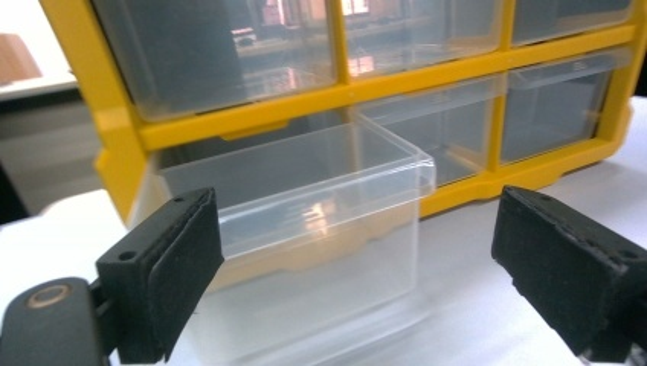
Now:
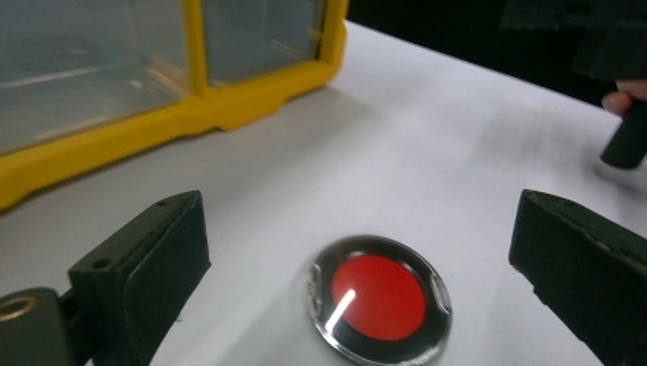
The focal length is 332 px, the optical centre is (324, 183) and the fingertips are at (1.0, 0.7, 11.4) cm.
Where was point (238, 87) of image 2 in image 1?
[521, 163]
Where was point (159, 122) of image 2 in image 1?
[462, 189]
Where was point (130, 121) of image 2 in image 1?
[442, 189]
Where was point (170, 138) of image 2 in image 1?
[466, 201]
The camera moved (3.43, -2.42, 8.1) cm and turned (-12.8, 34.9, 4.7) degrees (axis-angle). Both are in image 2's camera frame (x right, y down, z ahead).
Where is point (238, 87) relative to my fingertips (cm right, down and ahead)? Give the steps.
Match in image 1: (521, 163)
Lens distortion: small
With the camera's turn undone = (521, 163) rotated by (12.8, -34.9, -4.7) degrees = (297, 86)
Disparity in x = 297 - 238 = 59 px
Pixels from centre = 297 - 324 = -27 px
Depth = (focal length · move right - pixels from centre · move ahead) / disparity = (332 · 3.43 - (-27) · 8.1) / 59 = (1138.76 - (-218.7)) / 59 = 1357.46 / 59 = 23.0 cm
Right of the camera = (x - centre x) · depth / focal length = (238 - 324) · 23.0 / 332 = -6.0 cm
Down from the camera = (y - centre y) · depth / focal length = (87 - 183) · 23.0 / 332 = -6.7 cm
From the fingertips = (right, down, depth) - fingertips = (-6.0, -6.7, 23.0) - (1.0, 0.7, 11.4) = (-7.0, -7.4, 11.6) cm
Between the fingers? no
